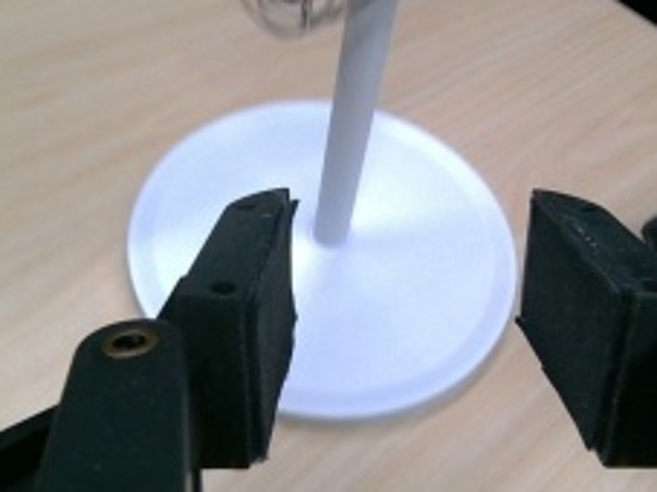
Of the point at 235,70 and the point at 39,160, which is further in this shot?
the point at 235,70

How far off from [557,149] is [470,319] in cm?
16.8

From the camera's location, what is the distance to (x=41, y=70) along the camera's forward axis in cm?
41.2

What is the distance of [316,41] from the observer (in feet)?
1.51

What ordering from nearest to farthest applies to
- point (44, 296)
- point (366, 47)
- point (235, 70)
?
point (366, 47), point (44, 296), point (235, 70)

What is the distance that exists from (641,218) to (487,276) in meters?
0.13

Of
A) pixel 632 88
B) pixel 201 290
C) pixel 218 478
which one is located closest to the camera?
pixel 201 290

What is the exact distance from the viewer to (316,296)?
1.045 ft

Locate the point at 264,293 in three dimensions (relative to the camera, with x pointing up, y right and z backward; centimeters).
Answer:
(-0.6, -0.8, -8.6)

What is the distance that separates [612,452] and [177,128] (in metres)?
0.35

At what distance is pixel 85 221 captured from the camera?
0.34 meters

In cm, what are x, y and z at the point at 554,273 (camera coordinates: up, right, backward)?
(-0.4, 3.5, -9.6)

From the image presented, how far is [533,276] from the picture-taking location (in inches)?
4.10

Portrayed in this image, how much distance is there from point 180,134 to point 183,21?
117 mm

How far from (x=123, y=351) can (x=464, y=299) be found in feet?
0.89

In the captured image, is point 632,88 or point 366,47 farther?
point 632,88

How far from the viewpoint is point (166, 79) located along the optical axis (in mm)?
419

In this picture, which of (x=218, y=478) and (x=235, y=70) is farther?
(x=235, y=70)

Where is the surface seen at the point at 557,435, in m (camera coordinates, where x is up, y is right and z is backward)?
(-0.092, 0.111, -0.297)

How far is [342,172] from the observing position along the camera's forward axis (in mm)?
297

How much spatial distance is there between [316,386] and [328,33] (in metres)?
0.29

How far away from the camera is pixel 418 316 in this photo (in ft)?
1.04

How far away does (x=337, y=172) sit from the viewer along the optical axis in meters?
0.30
